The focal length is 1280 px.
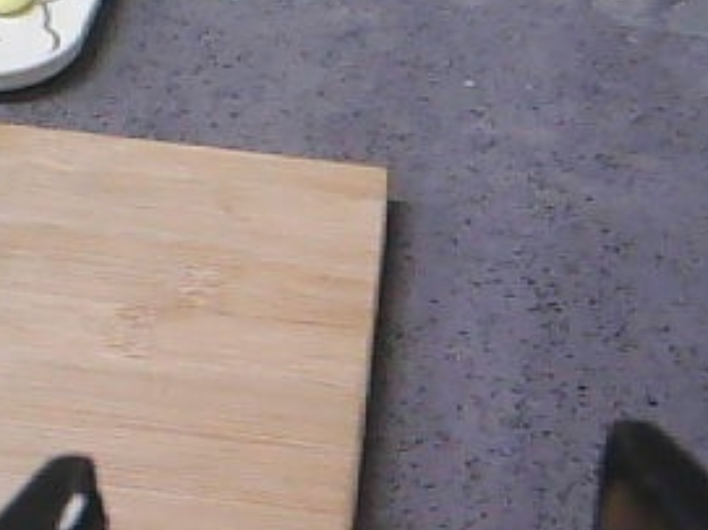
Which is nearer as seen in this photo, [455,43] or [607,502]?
[607,502]

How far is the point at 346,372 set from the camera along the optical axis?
359mm

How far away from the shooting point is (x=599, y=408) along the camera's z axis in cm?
37.8

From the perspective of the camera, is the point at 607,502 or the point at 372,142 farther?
the point at 372,142

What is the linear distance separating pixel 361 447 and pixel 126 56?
226 mm

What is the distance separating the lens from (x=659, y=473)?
4.06 inches

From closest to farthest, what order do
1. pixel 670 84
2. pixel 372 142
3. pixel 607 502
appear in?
pixel 607 502 → pixel 372 142 → pixel 670 84

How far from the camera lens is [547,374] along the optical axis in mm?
388

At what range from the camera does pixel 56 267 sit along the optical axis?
0.38 meters

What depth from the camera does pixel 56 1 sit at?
0.54 meters

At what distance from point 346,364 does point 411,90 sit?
0.595 ft

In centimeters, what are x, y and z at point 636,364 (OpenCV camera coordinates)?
(8.6, 3.0, 39.5)

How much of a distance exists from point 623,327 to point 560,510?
3.19 inches

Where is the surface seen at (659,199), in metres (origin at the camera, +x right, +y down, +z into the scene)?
(0.110, -0.024, 0.464)

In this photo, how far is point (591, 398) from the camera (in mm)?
382

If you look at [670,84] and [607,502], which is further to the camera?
[670,84]

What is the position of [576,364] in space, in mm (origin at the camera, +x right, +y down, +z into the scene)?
(67, 30, 393)

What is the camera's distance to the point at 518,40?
1.810ft

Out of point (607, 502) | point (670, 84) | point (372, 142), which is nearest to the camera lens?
point (607, 502)

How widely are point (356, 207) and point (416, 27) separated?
0.529ft

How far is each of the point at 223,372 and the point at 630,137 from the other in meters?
0.22

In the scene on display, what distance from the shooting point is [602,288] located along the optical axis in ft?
1.38

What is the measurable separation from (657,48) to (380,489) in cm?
28.6
